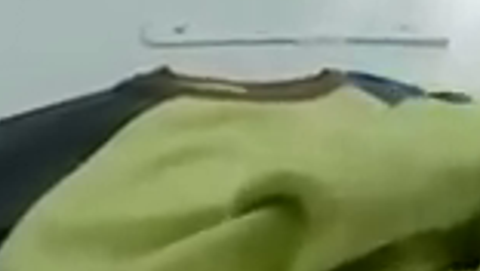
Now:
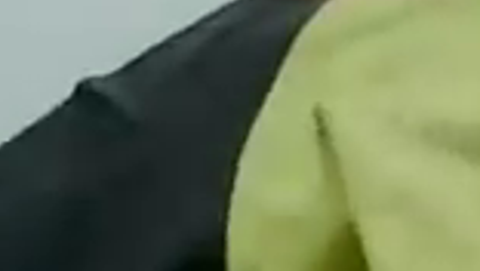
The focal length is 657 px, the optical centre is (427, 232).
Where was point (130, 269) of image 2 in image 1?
out of view
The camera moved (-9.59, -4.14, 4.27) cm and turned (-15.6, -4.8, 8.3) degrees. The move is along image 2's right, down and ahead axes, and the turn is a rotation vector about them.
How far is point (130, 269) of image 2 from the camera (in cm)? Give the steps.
Match in image 1: out of view, so can't triangulate
Depth ≈ 19.1 cm
